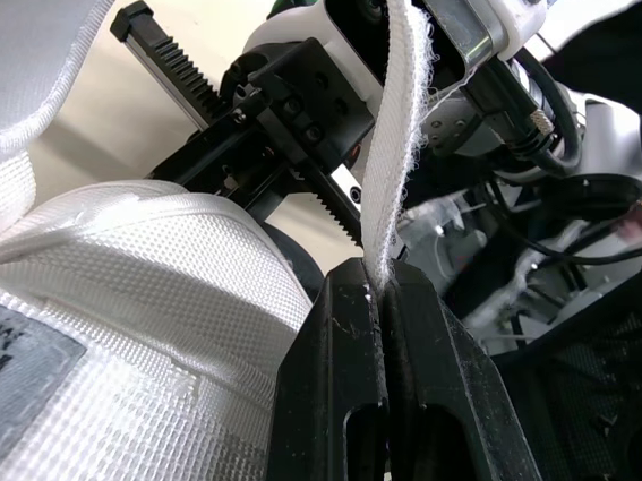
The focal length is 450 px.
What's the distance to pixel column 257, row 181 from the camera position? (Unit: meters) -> It's roughly 0.135 m from the lens.
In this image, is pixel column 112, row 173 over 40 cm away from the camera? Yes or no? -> no
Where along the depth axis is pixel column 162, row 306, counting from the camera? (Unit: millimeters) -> 82 mm, roughly.
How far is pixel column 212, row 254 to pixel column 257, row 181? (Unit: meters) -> ~0.043 m
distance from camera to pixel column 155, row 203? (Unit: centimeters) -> Looks like 9.7 cm.
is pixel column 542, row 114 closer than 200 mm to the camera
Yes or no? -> yes
